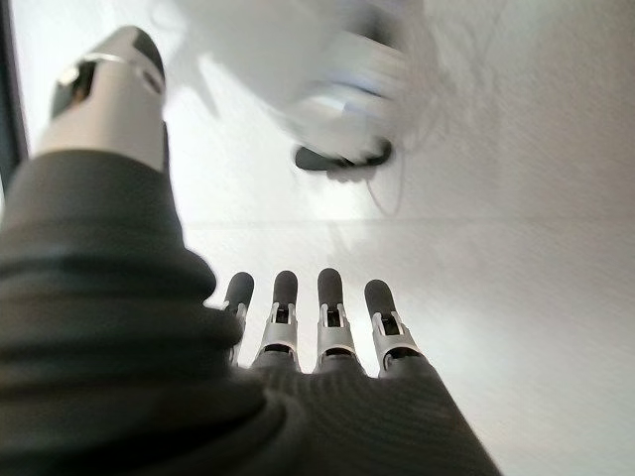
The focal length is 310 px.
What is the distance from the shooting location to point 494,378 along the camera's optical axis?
2.191 ft

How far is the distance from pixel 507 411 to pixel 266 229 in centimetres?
63.8

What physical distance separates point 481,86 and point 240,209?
0.514 meters

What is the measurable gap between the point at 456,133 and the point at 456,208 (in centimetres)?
14.4

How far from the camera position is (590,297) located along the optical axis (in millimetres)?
625

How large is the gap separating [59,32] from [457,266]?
3.057 feet

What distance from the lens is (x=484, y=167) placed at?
60.5 cm

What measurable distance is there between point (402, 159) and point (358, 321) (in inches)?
13.90

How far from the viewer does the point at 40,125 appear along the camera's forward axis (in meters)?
0.681

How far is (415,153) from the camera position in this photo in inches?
24.08

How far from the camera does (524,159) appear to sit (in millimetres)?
597

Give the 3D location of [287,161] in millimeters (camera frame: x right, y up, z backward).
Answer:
(-18, 121, -637)

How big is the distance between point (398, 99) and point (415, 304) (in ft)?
1.361

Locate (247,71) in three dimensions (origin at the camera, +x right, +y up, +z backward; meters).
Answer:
(-0.094, 0.288, -0.612)

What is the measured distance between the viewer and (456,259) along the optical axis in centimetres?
63.7

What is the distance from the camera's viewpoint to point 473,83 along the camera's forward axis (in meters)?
0.582

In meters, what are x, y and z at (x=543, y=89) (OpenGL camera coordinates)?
(0.444, 0.235, -0.575)

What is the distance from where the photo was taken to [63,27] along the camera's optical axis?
64.1cm
